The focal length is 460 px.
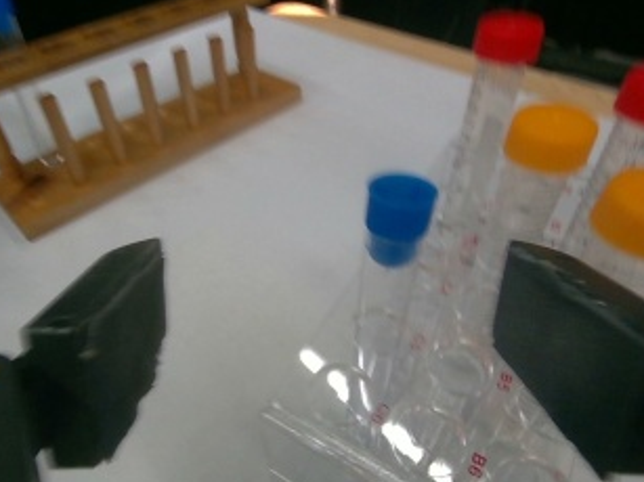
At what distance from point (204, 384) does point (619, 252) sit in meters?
0.16

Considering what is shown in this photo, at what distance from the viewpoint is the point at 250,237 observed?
10.57 inches

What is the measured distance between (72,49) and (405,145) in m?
0.23

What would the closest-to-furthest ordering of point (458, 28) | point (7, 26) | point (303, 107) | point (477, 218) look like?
point (477, 218), point (7, 26), point (303, 107), point (458, 28)

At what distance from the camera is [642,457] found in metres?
0.07

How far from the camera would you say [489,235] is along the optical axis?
0.15 m

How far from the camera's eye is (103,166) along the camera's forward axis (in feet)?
0.97

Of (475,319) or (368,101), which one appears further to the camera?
(368,101)

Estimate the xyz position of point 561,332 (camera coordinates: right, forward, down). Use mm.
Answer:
(39, 78, 15)

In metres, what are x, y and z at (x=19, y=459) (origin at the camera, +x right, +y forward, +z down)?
(-0.031, 0.044, 0.023)

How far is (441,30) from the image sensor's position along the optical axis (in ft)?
4.85

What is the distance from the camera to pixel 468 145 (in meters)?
0.19

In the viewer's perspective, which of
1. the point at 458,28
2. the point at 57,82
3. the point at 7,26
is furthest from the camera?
the point at 458,28

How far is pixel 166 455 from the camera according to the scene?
0.575ft

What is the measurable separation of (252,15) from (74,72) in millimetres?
228

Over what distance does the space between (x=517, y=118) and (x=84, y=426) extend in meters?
0.12

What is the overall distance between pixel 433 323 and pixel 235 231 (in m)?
0.16

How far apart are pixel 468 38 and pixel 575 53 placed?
760 mm

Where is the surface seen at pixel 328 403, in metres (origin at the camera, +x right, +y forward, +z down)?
(0.001, 0.119, 0.042)

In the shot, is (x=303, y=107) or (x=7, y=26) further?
(x=303, y=107)

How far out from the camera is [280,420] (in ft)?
0.38

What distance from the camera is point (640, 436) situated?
2.61 inches

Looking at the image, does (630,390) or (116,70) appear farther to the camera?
(116,70)
